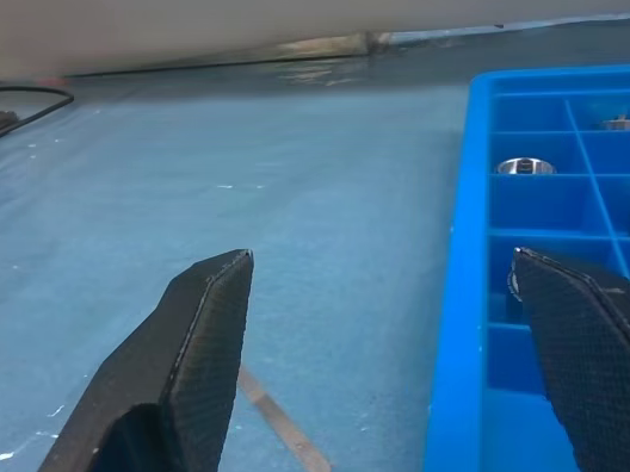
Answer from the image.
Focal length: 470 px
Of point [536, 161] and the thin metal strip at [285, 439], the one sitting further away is point [536, 161].
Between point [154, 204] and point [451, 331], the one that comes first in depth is point [451, 331].
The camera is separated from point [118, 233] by 34.8 cm.
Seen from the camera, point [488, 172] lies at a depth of 22.8 cm.
